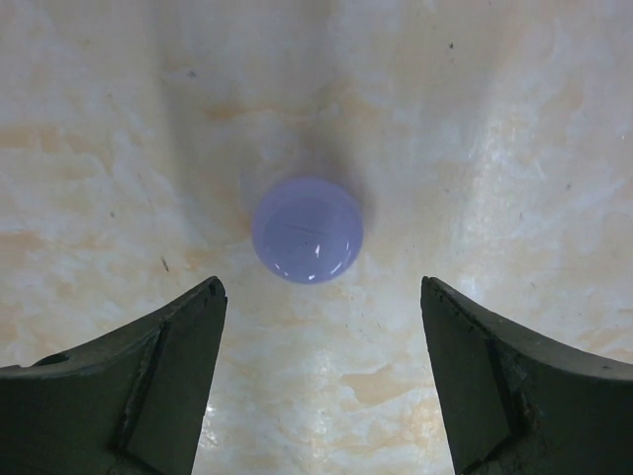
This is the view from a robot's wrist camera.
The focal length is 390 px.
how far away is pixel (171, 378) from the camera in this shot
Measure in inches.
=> The distance from the camera to pixel (171, 378) is 3.8 inches.
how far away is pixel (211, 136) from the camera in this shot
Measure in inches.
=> The distance from the camera to pixel (211, 136) is 6.6 inches.
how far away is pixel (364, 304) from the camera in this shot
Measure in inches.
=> The distance from the camera to pixel (364, 304) is 7.9 inches.
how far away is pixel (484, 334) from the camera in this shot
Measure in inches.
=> The distance from the camera to pixel (484, 334) is 3.7 inches.
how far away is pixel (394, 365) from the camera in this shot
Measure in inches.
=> The distance from the camera to pixel (394, 365) is 8.5 inches.
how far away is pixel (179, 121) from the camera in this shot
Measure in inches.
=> The distance from the camera to pixel (179, 121) is 6.5 inches.
